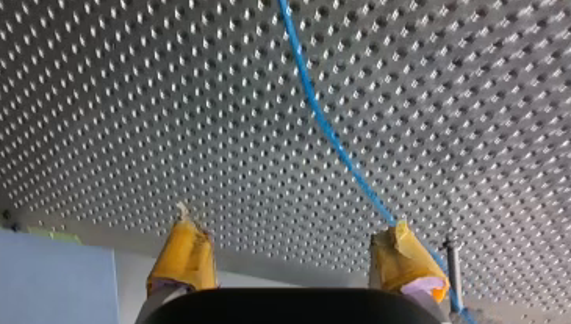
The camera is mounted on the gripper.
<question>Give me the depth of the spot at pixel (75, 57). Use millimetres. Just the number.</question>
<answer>390</answer>
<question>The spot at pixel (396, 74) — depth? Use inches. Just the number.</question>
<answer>14.0</answer>
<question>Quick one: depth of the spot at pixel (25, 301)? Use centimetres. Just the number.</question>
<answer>81.7</answer>
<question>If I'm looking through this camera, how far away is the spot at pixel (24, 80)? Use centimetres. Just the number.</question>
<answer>41.9</answer>
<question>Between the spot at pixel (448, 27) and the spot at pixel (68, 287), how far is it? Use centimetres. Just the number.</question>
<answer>73.5</answer>
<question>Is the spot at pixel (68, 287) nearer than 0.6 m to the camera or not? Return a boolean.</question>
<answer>false</answer>
